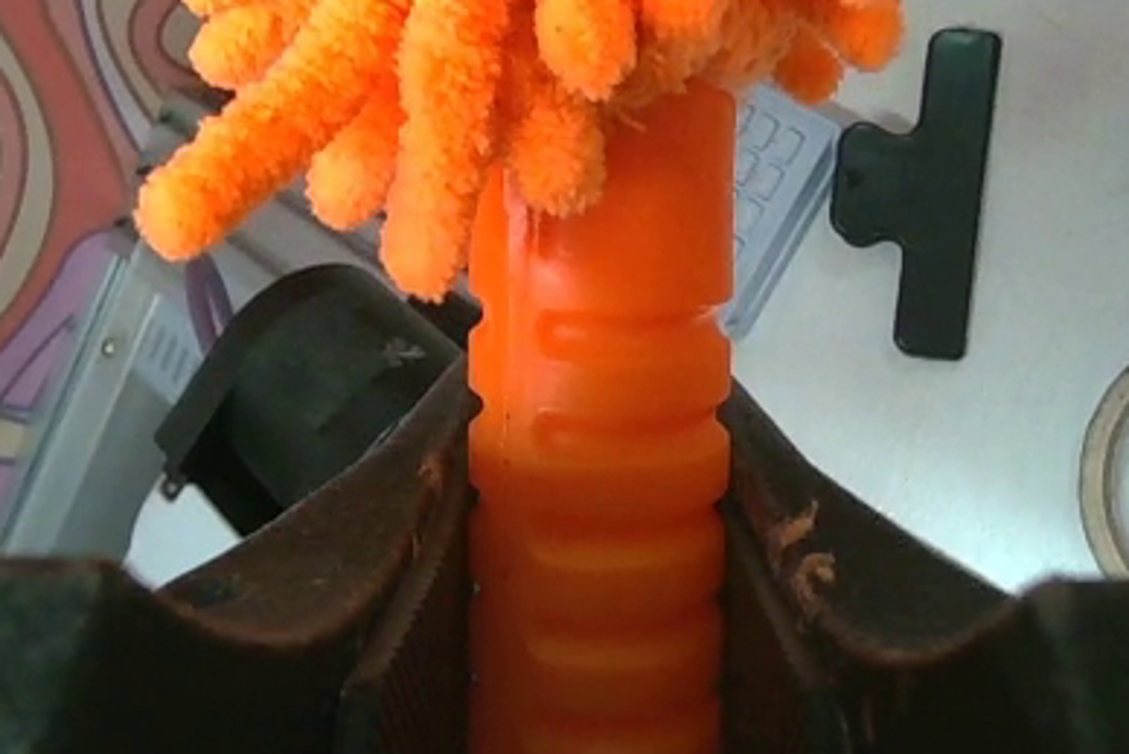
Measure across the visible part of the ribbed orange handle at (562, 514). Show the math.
Physical size: about 2.2 cm
Endpoints: (476, 513), (718, 517)
Size in the image = sqrt((718 - 476)^2 + (517 - 513)^2) = 242 px
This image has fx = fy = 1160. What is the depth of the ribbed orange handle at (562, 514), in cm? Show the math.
Distance = focal length * physical size / size in the image = 1160 * 2.2 / 242 = 10.5 cm
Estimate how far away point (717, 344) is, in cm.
10.8
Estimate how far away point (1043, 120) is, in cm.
34.2
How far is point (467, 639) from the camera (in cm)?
10.2
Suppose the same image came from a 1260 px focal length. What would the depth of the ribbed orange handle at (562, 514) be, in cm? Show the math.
Distance = focal length * physical size / size in the image = 1260 * 2.2 / 242 = 11.5 cm
